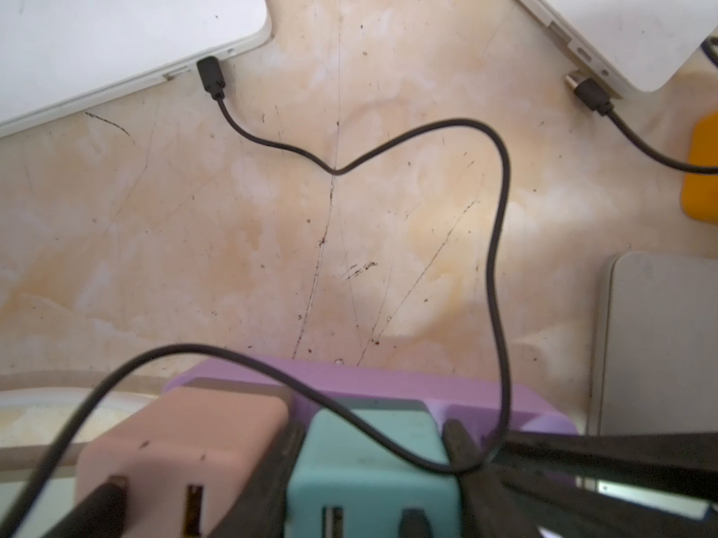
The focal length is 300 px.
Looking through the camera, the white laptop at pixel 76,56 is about 13.6 centimetres away.
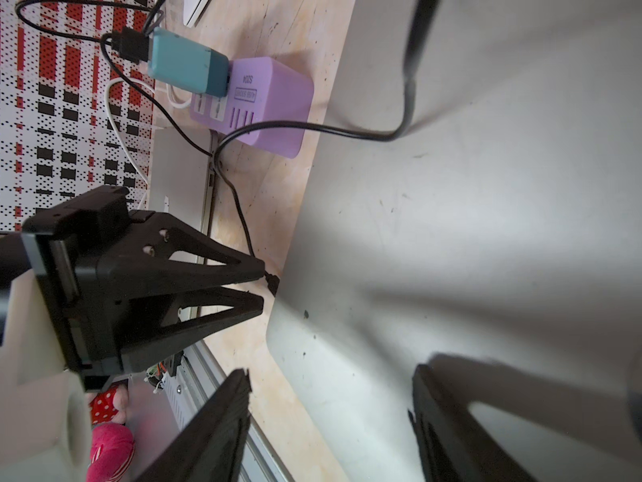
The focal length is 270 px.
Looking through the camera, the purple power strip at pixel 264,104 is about 15.5 centimetres away.
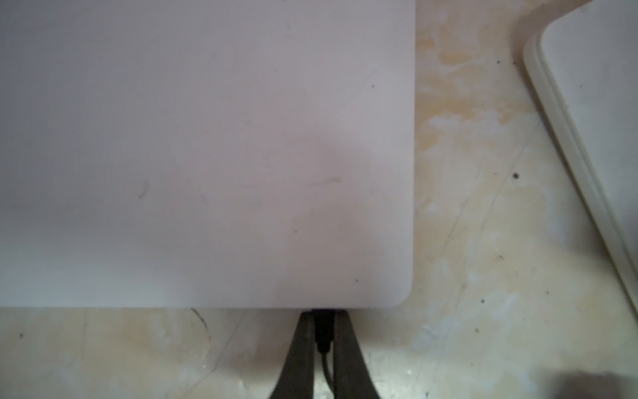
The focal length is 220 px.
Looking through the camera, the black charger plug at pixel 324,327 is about 9.2 centimetres away.
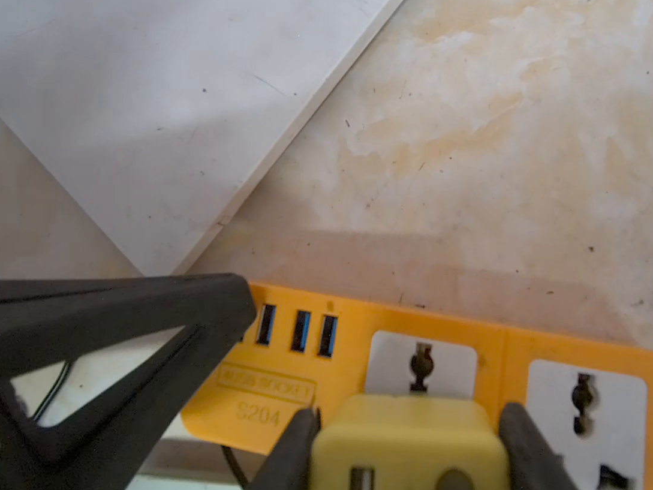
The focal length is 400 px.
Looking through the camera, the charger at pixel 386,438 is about 8.5 centimetres away.
